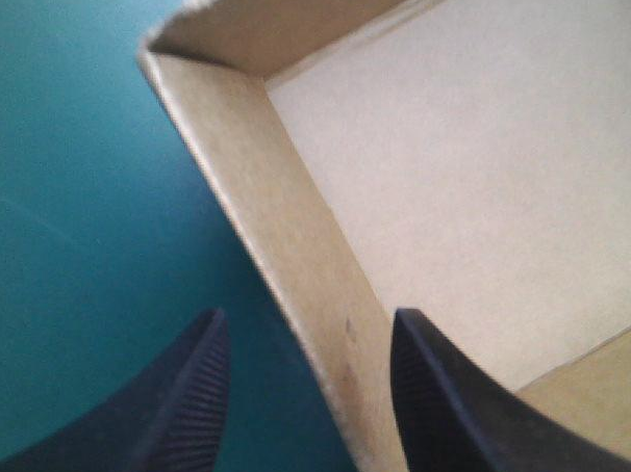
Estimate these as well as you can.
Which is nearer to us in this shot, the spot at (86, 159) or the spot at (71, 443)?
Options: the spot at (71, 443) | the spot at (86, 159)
the spot at (71, 443)
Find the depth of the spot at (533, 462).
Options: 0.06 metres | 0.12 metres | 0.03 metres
0.06 metres
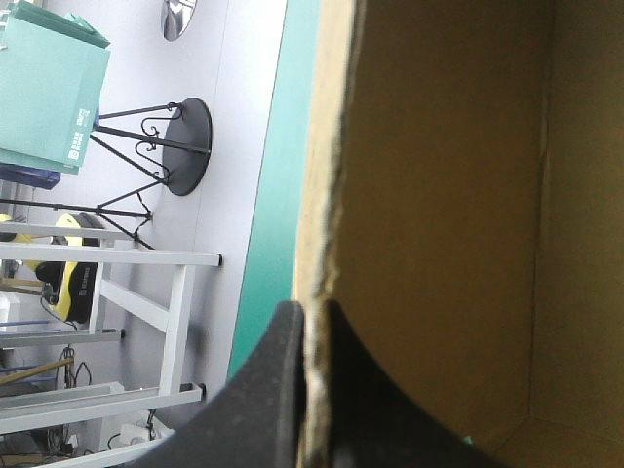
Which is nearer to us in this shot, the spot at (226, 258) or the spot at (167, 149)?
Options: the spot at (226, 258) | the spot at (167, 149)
the spot at (226, 258)
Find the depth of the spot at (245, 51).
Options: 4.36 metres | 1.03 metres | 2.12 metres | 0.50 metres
2.12 metres
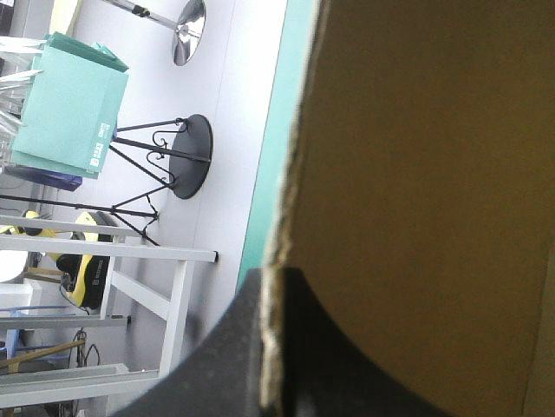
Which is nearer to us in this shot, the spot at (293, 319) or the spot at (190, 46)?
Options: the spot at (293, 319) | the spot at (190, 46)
the spot at (293, 319)
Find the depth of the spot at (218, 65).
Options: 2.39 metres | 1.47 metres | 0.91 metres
2.39 metres
